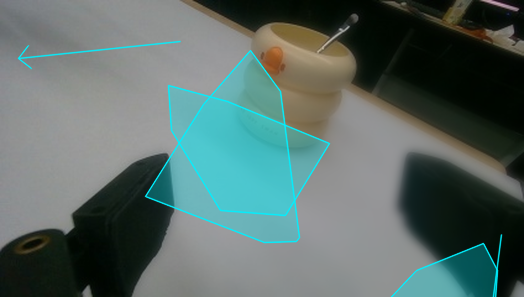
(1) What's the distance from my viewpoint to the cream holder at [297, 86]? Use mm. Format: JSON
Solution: {"result_mm": 233}
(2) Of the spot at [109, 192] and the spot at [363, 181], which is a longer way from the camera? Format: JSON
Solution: {"result": "spot at [363, 181]"}
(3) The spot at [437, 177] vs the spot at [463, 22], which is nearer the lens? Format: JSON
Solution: {"result": "spot at [437, 177]"}
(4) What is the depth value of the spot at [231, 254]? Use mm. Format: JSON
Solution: {"result_mm": 176}
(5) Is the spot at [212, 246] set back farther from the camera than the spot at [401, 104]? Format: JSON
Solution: {"result": false}
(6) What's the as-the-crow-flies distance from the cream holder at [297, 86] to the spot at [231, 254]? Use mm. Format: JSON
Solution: {"result_mm": 144}
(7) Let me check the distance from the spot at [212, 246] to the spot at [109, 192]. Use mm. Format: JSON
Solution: {"result_mm": 120}
